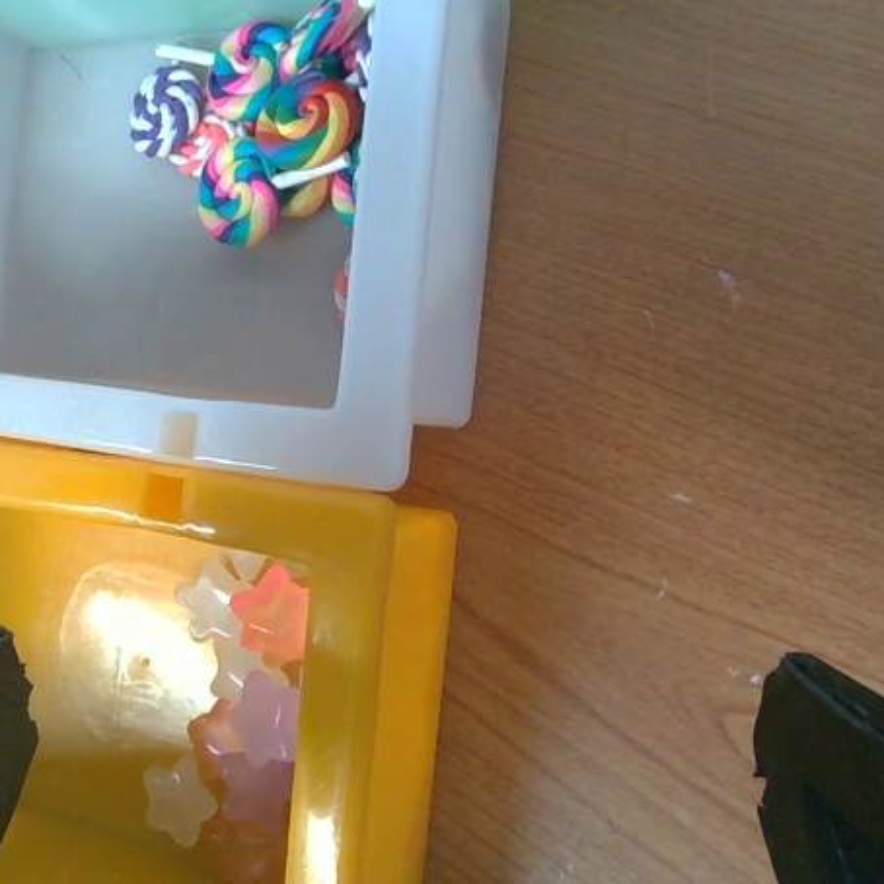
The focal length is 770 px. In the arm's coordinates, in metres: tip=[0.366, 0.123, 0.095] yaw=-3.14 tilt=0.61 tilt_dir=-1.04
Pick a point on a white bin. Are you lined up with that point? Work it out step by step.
White bin: at (36, 285)
Going straight down, the gripper lands at: (522, 590)
Gap right in the image ≈ -0.143 m
Gap up in the image ≈ 0.079 m
Image right, in the arm's axes = (cos(yaw), sin(yaw)) = (cos(-3.14), sin(-3.14)) = (-1.000, -0.002)
Image up, in the arm's axes = (-sin(yaw), cos(yaw)) = (0.002, -1.000)
Move = gap right × image right + gap up × image up = -0.143 × (-1.000, -0.002) + 0.079 × (0.002, -1.000) = (0.143, -0.079) m
Target = tip + move = (0.366, 0.123) + (0.143, -0.079) = (0.509, 0.044) m
Length of the move = √(0.143² + (-0.079)²) = 0.163 m
Lined up (within 0.02 m)? 0.163 ≥ 0.02, so no
